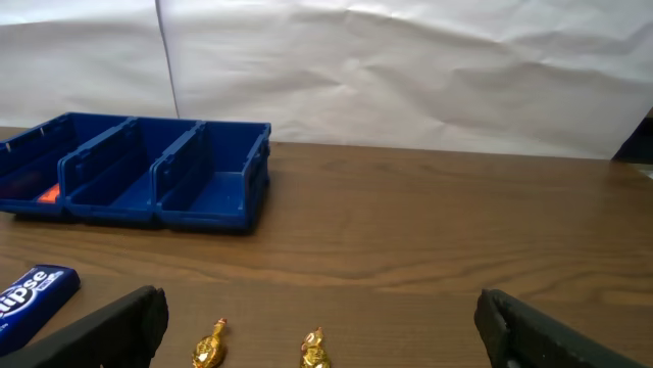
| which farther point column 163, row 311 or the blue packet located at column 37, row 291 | the blue packet located at column 37, row 291 |
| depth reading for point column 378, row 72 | 551 mm |
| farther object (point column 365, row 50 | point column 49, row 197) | point column 365, row 50 |
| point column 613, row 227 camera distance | 436 mm |
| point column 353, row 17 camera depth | 508 mm |
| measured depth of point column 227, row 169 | 503 mm |
